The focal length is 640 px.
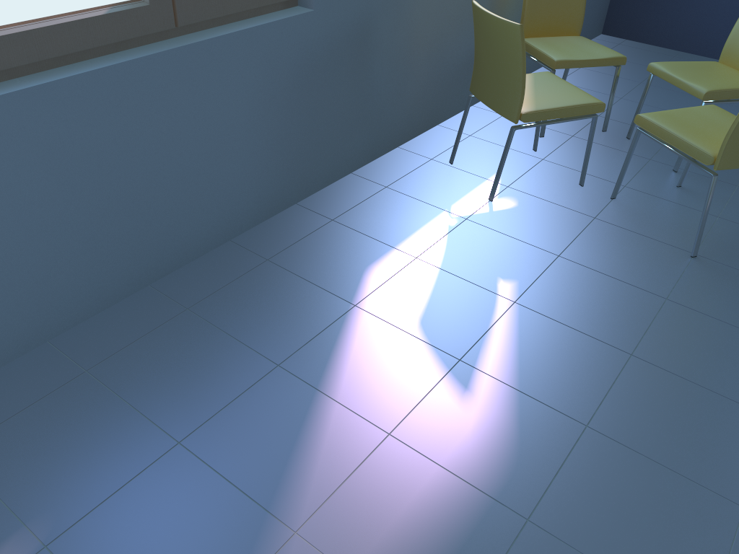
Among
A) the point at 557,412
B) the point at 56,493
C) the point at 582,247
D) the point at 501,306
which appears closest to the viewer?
the point at 56,493

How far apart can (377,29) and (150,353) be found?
1.53 metres

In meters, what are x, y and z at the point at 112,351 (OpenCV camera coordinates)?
(-0.73, 0.21, 1.83)

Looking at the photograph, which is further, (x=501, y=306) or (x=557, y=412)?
(x=501, y=306)

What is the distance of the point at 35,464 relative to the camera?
4.96 feet

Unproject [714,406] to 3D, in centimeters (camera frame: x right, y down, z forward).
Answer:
(95, 36, 176)

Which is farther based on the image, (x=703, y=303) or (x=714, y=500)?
(x=703, y=303)

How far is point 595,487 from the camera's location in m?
1.53

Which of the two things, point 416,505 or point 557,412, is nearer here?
point 416,505

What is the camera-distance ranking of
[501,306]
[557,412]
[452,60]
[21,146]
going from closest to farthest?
[21,146] < [557,412] < [501,306] < [452,60]

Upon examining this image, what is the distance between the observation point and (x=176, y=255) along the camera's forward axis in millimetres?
2129

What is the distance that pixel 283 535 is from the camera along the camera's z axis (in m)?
1.40

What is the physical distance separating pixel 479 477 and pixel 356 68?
1.66m

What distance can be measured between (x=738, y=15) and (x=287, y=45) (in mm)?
3472

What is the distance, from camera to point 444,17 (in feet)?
9.49

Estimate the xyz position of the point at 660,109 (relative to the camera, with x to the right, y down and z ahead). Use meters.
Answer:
(1.62, -0.93, 3.56)

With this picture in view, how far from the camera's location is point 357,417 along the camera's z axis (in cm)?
167

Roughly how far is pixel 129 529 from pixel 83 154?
0.96 meters

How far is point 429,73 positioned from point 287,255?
4.15 feet

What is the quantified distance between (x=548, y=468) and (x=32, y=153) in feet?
4.91

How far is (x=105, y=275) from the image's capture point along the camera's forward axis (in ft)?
6.32

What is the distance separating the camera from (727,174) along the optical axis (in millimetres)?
2931

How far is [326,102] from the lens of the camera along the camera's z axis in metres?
2.45
